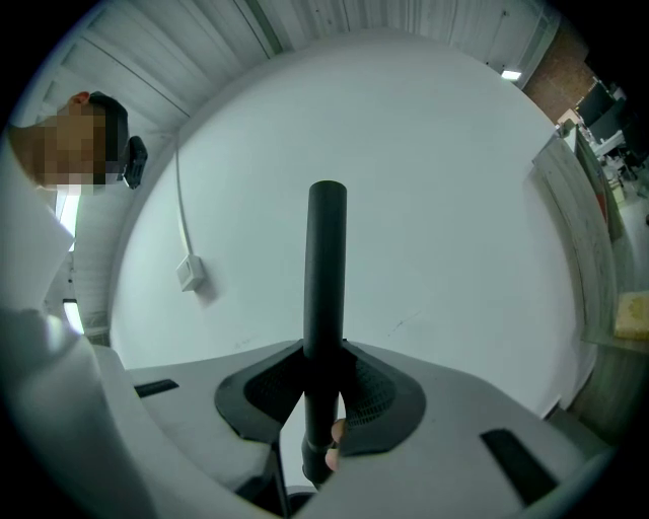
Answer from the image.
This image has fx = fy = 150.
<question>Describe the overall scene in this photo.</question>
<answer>A fisheye view looks past a pale gripper with dark finger pads toward a plain white wall. A dark cylindrical object stands upright in the middle, with fingertips visible near its lower end. A person with a blurred face and dark headwear is at the left, and a cluttered area is at the right.</answer>
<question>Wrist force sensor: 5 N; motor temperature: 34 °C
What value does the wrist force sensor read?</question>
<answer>5 N</answer>
<question>Quick one: depth of the black tube @ (328, 273) (mm)?</question>
<answer>Roughly 80 millimeters.</answer>
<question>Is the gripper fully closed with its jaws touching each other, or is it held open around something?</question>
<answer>The gripper is held partly open around a dark cylindrical object.</answer>
<question>What's the distance from my viewpoint to the point at (237, 149) (mm)?</question>
<answer>Roughly 424 millimeters.</answer>
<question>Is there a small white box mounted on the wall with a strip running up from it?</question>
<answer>Yes, there is.</answer>
